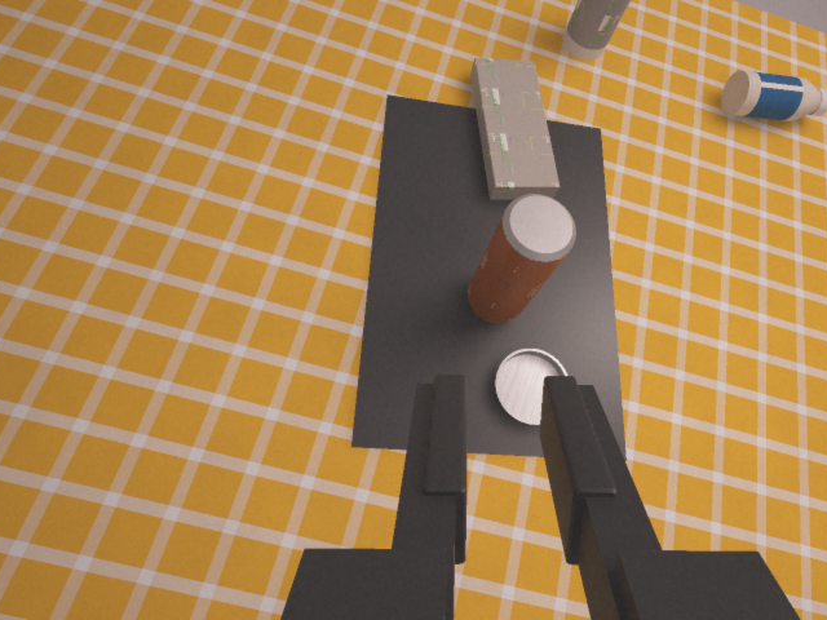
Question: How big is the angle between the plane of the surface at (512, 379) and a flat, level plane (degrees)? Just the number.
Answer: 0

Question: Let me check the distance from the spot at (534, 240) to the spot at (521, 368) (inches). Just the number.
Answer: 5.6

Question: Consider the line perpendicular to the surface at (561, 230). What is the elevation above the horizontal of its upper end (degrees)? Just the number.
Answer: 90

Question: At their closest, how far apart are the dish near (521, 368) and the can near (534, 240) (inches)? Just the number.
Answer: 1.1

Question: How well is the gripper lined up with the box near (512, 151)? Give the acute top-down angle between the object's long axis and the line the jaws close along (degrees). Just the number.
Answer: 83

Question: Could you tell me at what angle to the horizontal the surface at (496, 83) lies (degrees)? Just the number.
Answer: 0

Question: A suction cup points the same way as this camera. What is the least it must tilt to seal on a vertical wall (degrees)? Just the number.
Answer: 68

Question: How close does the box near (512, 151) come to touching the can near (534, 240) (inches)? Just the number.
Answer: 3.0

